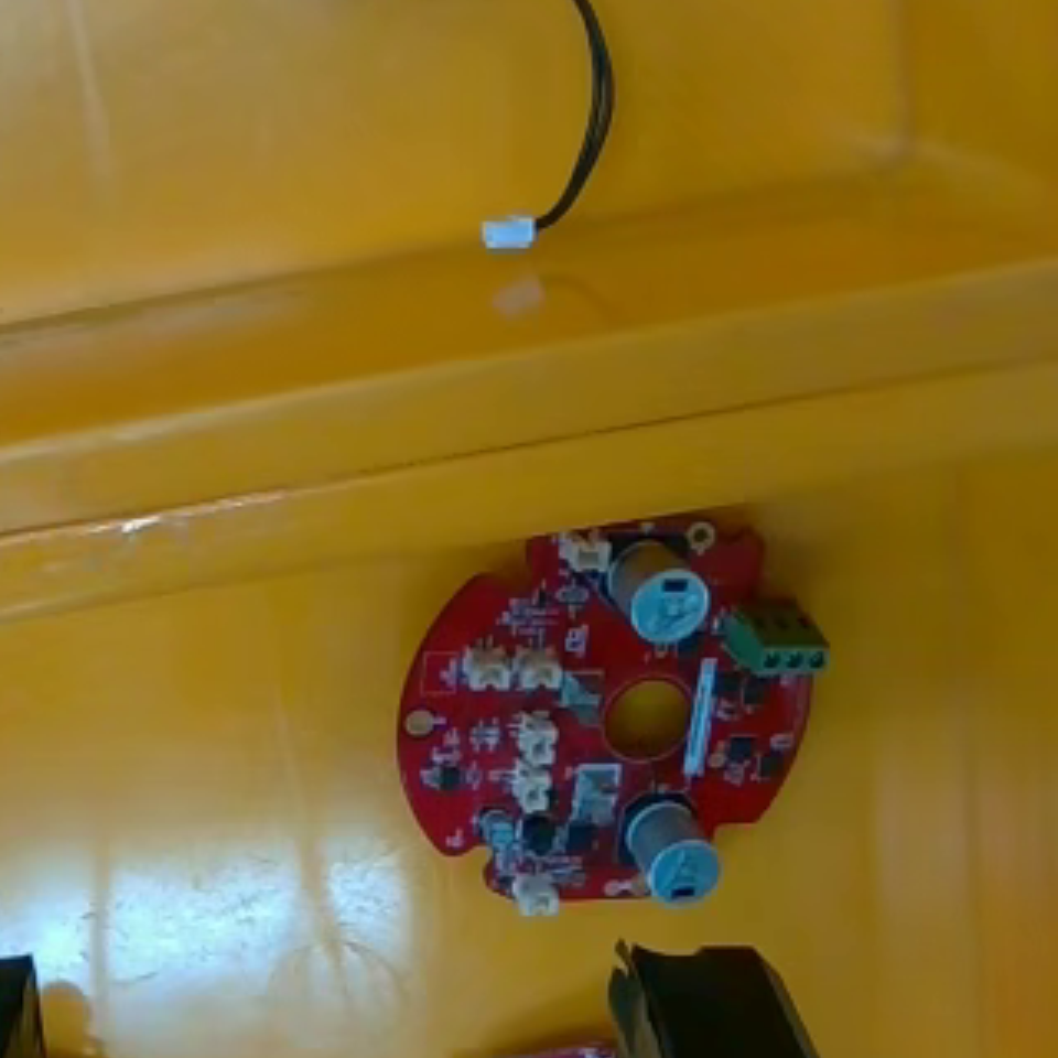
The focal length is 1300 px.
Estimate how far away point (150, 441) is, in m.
0.201
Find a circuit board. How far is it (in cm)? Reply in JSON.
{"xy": [514, 725], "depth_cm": 27.0}
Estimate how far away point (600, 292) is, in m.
0.215
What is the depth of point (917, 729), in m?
0.287
